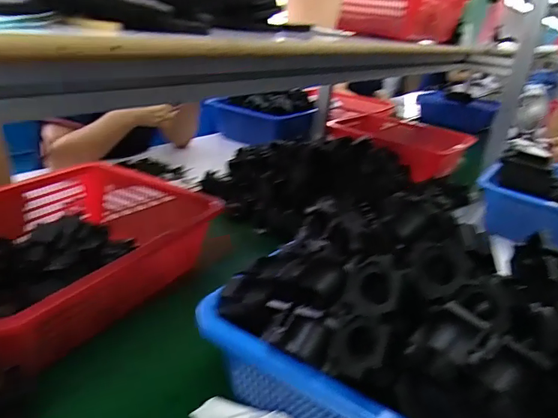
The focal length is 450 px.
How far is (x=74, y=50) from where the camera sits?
11.68 inches

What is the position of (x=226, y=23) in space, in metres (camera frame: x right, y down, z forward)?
(-0.069, -0.244, 0.596)

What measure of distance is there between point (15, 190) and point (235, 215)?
38.7 centimetres

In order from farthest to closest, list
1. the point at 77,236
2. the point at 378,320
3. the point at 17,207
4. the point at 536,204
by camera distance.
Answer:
the point at 536,204, the point at 17,207, the point at 77,236, the point at 378,320

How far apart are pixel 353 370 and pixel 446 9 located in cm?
95.9

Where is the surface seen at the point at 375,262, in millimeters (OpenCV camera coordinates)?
(81, 45, 371)

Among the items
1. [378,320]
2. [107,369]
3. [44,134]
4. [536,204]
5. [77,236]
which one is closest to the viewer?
[378,320]

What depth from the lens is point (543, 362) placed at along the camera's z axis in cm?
29.9

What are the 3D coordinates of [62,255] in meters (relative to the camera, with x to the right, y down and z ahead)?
(-0.302, 0.066, 0.629)

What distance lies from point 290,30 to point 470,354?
1.995 feet

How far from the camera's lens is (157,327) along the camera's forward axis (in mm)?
603

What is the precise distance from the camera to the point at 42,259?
0.606 meters

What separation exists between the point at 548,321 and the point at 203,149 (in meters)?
1.159

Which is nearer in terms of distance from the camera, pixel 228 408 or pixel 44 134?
pixel 228 408

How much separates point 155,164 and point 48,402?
73.6cm

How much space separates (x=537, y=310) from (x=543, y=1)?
38.60 inches

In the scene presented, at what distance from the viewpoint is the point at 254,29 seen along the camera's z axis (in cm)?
62.3

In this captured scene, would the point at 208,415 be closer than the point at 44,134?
Yes

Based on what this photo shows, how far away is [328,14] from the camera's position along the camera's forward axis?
0.848m

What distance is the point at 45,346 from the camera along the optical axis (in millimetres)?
474

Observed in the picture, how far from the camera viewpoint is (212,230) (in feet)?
2.960

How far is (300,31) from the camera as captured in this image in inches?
29.56

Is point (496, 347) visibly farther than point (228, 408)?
No
